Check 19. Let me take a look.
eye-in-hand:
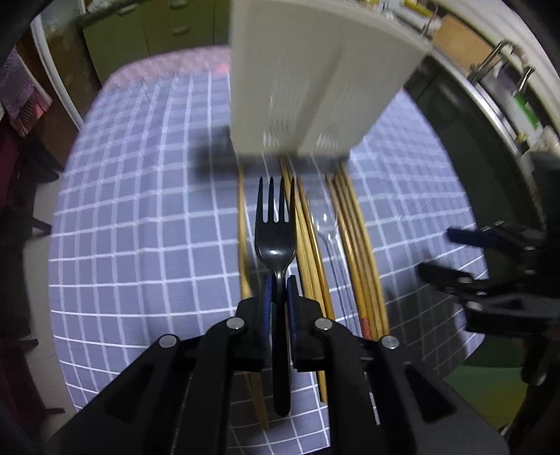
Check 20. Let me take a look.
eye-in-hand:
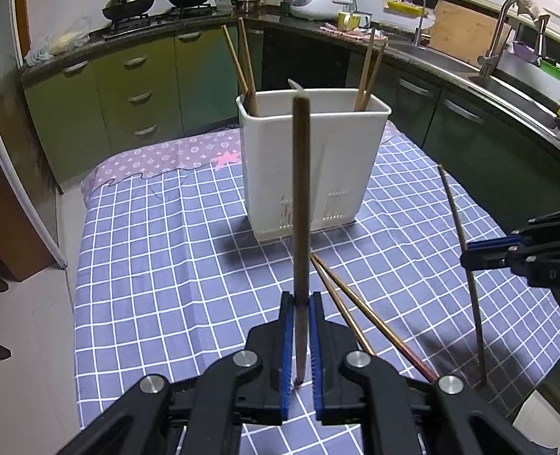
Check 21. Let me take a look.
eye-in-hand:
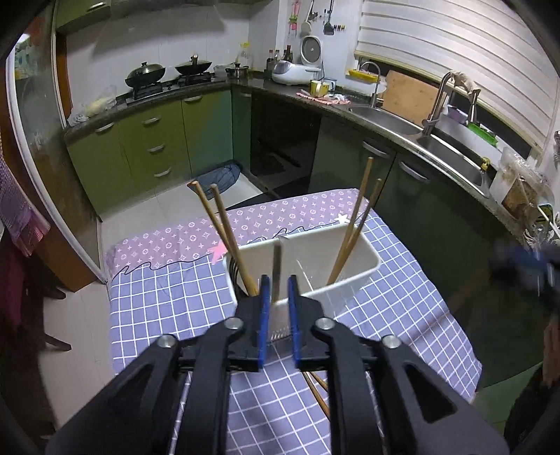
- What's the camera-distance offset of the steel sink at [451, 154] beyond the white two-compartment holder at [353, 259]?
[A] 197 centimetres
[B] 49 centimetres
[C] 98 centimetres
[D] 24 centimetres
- B
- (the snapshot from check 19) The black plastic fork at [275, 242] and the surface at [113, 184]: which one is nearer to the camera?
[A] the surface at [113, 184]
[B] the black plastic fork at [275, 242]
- B
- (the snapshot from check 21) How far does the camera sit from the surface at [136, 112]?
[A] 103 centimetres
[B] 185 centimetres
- A
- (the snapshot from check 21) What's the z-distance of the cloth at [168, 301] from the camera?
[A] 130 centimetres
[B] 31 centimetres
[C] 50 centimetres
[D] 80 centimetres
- B
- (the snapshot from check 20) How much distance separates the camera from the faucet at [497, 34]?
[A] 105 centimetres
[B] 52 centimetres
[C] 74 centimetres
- C
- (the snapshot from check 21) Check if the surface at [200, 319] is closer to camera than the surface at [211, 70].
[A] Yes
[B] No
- A
